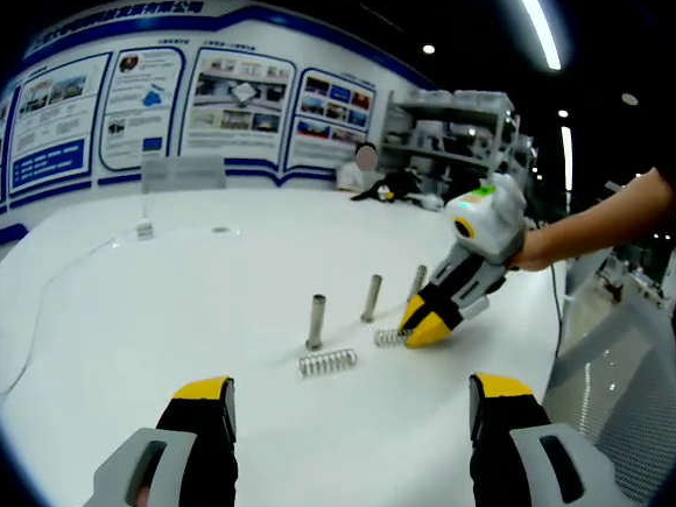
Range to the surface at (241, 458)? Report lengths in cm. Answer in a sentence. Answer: From the lens, the surface at (241, 458) is about 11.1 cm away.
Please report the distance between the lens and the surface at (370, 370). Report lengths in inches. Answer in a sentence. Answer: From the lens, the surface at (370, 370) is about 8.4 in away.
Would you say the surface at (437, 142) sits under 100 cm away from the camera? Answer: No
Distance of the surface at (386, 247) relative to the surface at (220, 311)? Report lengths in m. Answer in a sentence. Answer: The vector from the surface at (220, 311) to the surface at (386, 247) has a length of 0.398 m.
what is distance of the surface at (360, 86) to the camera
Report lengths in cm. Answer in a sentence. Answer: The range from the camera to the surface at (360, 86) is 230.4 cm.
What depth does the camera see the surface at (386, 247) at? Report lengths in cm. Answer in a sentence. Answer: The surface at (386, 247) appears at a camera distance of 55.9 cm.
